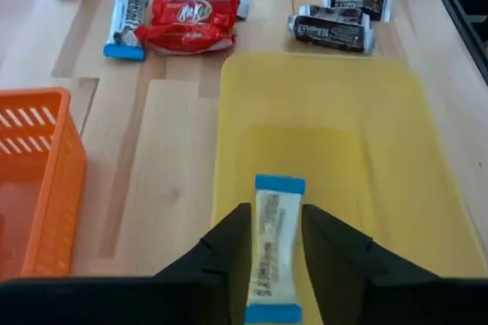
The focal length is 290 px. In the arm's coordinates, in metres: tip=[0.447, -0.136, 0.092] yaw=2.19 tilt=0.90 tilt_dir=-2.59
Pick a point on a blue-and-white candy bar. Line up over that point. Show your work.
Blue-and-white candy bar: at (274, 248)
Where the gripper would land: (260, 260)
Offset right in the picture: about 0.008 m
Offset up in the picture: about 0.006 m
Picture right, in the arm's axes = (cos(yaw), sin(yaw)) = (cos(2.19), sin(2.19)) = (-0.580, 0.814)
Picture up, in the arm's axes = (-sin(yaw), cos(yaw)) = (-0.814, -0.580)
Move = offset right * picture right + offset up * picture up = 0.008 * (-0.580, 0.814) + 0.006 * (-0.814, -0.580) = (-0.010, 0.003) m
New position = tip + move = (0.447, -0.136) + (-0.010, 0.003) = (0.437, -0.133) m
Length of the move = sqrt((-0.010)^2 + 0.003^2) = 0.010 m
Lined up before the move (within 0.02 m)? 0.010 < 0.02, so yes
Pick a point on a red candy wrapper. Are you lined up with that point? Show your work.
Red candy wrapper: at (188, 22)
Where the gripper would land: (260, 260)
Offset right in the picture: about -0.065 m
Offset up in the picture: about 0.218 m
Picture right, in the arm's axes = (cos(yaw), sin(yaw)) = (cos(2.19), sin(2.19)) = (-0.580, 0.814)
Picture up, in the arm's axes = (-sin(yaw), cos(yaw)) = (-0.814, -0.580)
Move = offset right * picture right + offset up * picture up = -0.065 * (-0.580, 0.814) + 0.218 * (-0.814, -0.580) = (-0.140, -0.179) m
New position = tip + move = (0.447, -0.136) + (-0.140, -0.179) = (0.307, -0.315) m
Length of the move = sqrt((-0.140)^2 + (-0.179)^2) = 0.227 m
Lined up (within 0.02 m)? 0.227 >= 0.02, so no
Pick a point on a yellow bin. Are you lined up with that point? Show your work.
Yellow bin: at (339, 107)
Where the gripper would land: (260, 260)
Offset right in the picture: about 0.065 m
Offset up in the picture: about 0.118 m
Picture right, in the arm's axes = (cos(yaw), sin(yaw)) = (cos(2.19), sin(2.19)) = (-0.580, 0.814)
Picture up, in the arm's axes = (-sin(yaw), cos(yaw)) = (-0.814, -0.580)
Move = offset right * picture right + offset up * picture up = 0.065 * (-0.580, 0.814) + 0.118 * (-0.814, -0.580) = (-0.134, -0.016) m
New position = tip + move = (0.447, -0.136) + (-0.134, -0.016) = (0.313, -0.152) m
Length of the move = sqrt((-0.134)^2 + (-0.016)^2) = 0.135 m
Lined up (within 0.02 m)? 0.135 >= 0.02, so no
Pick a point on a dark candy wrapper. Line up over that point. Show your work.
Dark candy wrapper: at (334, 29)
Where the gripper would land: (260, 260)
Offset right in the picture: about 0.078 m
Offset up in the picture: about 0.223 m
Picture right, in the arm's axes = (cos(yaw), sin(yaw)) = (cos(2.19), sin(2.19)) = (-0.580, 0.814)
Picture up, in the arm's axes = (-sin(yaw), cos(yaw)) = (-0.814, -0.580)
Move = offset right * picture right + offset up * picture up = 0.078 * (-0.580, 0.814) + 0.223 * (-0.814, -0.580) = (-0.227, -0.066) m
New position = tip + move = (0.447, -0.136) + (-0.227, -0.066) = (0.220, -0.202) m
Length of the move = sqrt((-0.227)^2 + (-0.066)^2) = 0.236 m
Lined up before the move (within 0.02 m)? 0.236 >= 0.02, so no
